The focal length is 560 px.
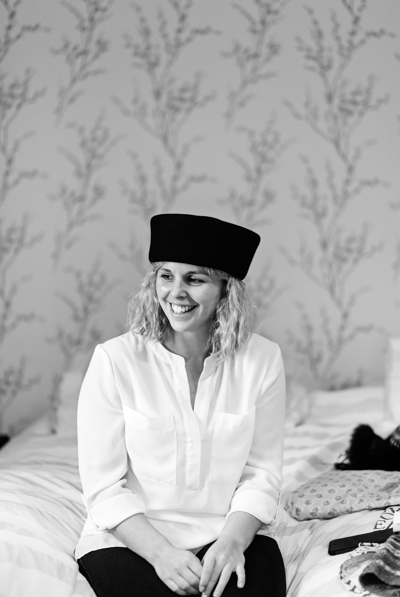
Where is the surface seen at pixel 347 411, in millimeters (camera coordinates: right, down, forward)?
(732, 561, 2800)

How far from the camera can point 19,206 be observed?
2.95 m

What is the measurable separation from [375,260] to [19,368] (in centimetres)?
206

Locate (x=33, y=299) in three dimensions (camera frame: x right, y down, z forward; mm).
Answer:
(-884, 5, 2998)

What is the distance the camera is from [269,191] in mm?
3150

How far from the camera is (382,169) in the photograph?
3.16 metres

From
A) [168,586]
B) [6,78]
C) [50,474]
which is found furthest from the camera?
[6,78]

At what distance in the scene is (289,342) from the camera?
322cm

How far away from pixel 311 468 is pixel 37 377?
162cm

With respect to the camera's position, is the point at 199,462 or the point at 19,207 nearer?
the point at 199,462

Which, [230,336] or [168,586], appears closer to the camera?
[168,586]

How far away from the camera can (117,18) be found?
299 centimetres

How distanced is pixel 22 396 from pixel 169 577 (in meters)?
2.05

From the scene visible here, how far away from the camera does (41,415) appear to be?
3.06 meters

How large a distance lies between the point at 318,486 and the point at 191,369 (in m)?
0.60

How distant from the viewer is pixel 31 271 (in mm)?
2989

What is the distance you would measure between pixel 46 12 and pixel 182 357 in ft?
7.65

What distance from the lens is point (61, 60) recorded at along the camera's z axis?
9.72 feet

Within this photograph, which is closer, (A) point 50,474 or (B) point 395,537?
(B) point 395,537

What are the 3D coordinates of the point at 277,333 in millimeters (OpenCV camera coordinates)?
(441, 201, 3211)

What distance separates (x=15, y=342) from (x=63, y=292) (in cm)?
37

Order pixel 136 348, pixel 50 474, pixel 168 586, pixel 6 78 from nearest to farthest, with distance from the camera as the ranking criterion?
pixel 168 586, pixel 136 348, pixel 50 474, pixel 6 78

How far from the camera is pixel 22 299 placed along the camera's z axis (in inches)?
117
